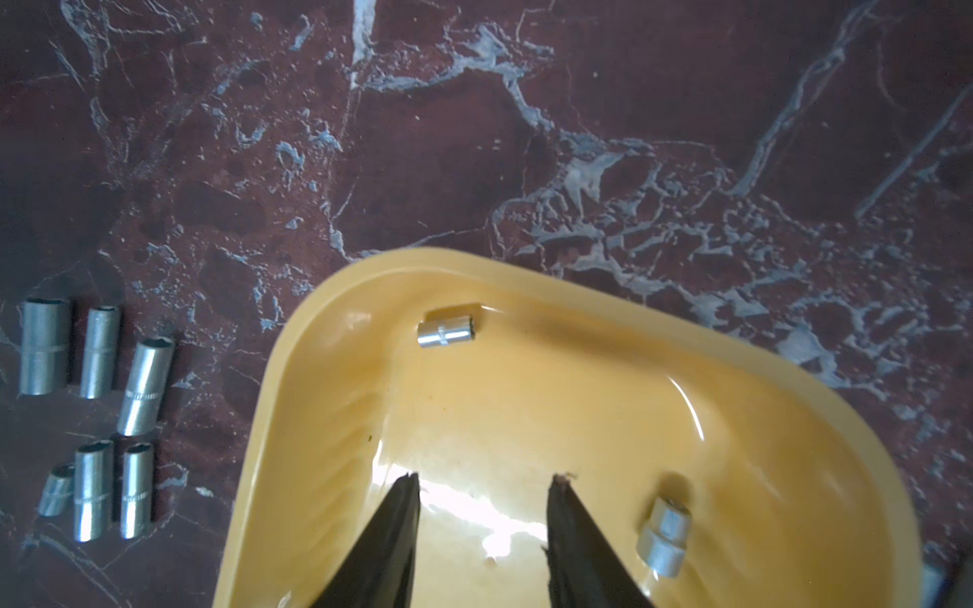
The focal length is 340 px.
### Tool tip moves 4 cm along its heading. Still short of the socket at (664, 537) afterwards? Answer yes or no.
No.

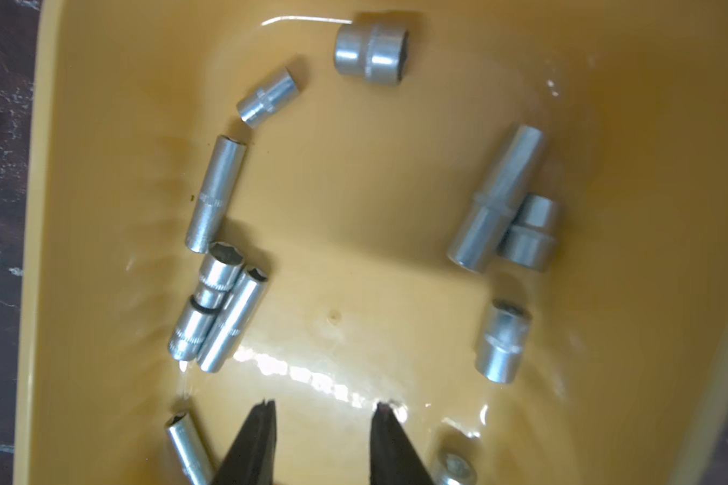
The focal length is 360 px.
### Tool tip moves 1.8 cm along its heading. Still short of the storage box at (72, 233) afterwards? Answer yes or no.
Yes.

